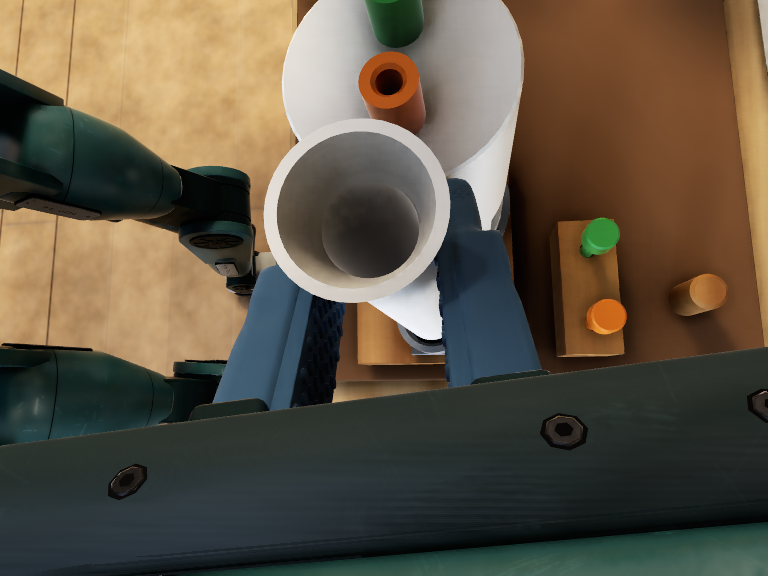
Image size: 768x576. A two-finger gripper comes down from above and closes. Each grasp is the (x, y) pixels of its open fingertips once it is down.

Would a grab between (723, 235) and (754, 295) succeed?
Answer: No

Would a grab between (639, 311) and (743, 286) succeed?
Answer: Yes

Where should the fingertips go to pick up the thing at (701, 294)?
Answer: [[674, 264], [706, 332]]

